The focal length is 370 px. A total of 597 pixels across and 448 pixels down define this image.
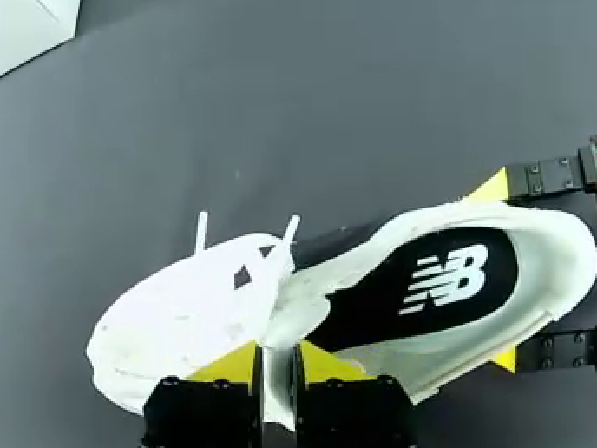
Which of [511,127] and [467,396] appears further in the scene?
[511,127]

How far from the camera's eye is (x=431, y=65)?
0.256 meters

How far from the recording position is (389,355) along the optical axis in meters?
0.197

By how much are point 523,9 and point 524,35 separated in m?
0.035

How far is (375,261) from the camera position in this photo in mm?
161

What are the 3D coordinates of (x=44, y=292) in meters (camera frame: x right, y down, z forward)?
(-0.219, 0.063, 0.260)

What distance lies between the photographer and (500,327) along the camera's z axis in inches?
6.69

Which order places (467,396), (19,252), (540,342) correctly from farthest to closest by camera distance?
1. (19,252)
2. (467,396)
3. (540,342)

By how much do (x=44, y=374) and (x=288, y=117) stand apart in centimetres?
30.8

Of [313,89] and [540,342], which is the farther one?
[313,89]

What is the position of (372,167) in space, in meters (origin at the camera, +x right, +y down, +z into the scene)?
(0.052, -0.039, 0.250)

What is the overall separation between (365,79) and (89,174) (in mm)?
236

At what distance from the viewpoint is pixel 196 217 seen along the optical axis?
0.256 metres

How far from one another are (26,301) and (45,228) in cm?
7.2

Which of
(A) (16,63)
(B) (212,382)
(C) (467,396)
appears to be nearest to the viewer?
(B) (212,382)

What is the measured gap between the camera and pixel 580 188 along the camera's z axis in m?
0.170

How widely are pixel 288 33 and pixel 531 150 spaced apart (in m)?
0.216

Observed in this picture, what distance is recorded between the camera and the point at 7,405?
0.250m

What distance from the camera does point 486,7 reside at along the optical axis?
0.850ft

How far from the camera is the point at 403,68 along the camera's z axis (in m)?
0.258

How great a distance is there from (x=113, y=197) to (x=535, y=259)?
297 millimetres

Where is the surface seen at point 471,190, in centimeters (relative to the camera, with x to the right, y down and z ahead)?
(12.4, -2.3, 24.2)

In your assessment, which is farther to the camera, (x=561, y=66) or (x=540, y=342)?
(x=561, y=66)
